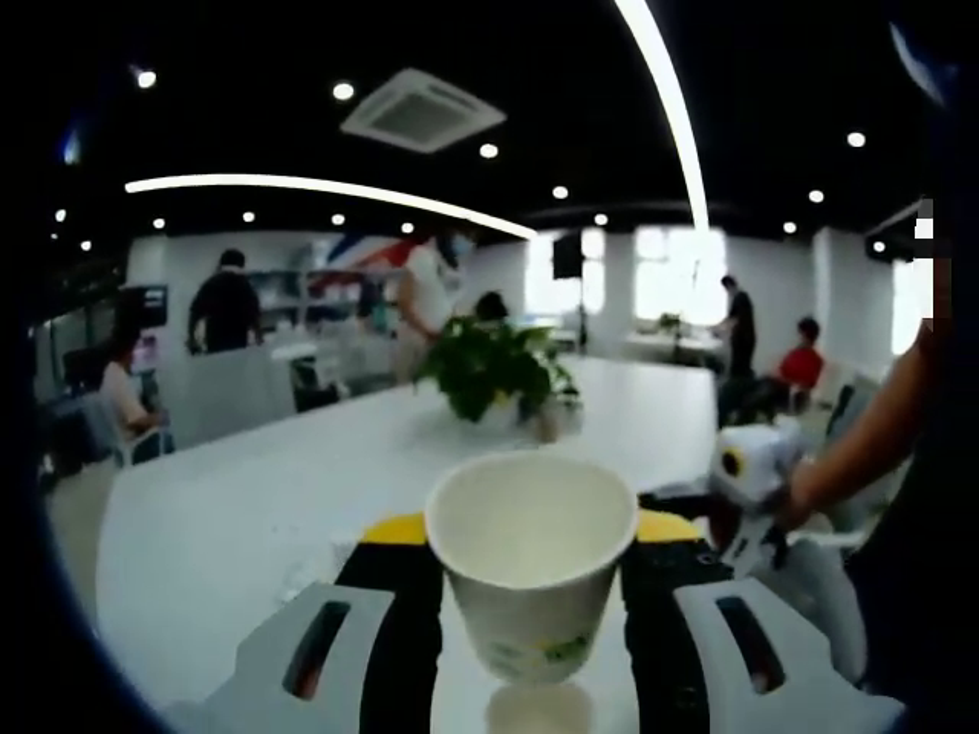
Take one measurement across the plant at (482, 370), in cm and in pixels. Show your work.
Actual size ≈ 39.1 cm
Endpoints: (423, 362), (573, 383)
Size in pixels = √((573 − 423)² + (383 − 362)²) = 151 px
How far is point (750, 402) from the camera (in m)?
2.26
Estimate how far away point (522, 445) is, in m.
0.79
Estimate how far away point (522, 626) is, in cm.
7.4
